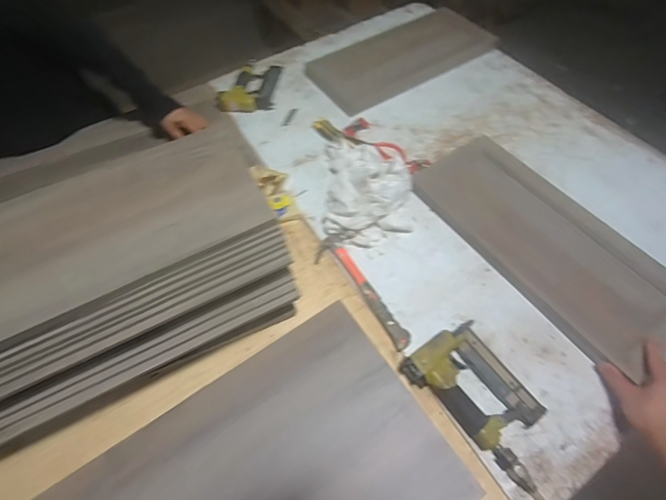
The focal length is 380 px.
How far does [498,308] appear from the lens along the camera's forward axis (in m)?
0.72

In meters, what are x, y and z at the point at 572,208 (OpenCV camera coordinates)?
(0.501, -0.089, 0.794)

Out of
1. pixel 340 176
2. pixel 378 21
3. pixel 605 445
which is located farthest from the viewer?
pixel 378 21

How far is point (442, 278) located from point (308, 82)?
72.3 centimetres

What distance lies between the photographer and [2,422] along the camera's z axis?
53.3 cm

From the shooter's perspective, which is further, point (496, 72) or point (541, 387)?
point (496, 72)

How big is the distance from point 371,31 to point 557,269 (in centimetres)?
101.3

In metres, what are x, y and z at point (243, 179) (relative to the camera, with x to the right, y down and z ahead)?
(-0.139, -0.110, 0.590)

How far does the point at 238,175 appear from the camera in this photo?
0.59 meters

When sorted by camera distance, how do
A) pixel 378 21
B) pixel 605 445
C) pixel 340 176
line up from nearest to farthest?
1. pixel 605 445
2. pixel 340 176
3. pixel 378 21

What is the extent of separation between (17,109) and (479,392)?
1.26 metres

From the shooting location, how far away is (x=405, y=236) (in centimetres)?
80.7

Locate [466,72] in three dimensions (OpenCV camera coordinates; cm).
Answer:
(39.3, -52.3, 110.4)

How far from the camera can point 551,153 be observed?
957 mm

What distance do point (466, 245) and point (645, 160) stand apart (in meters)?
0.54

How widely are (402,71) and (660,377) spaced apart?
3.069ft

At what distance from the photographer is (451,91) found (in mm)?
1050

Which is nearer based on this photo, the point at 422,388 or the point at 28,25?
the point at 422,388

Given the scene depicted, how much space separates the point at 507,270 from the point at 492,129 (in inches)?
17.30

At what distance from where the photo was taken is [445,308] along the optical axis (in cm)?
72.8

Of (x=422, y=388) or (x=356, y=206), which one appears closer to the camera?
(x=422, y=388)

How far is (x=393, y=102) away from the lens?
1.02 metres

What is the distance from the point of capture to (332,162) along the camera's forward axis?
2.963 feet
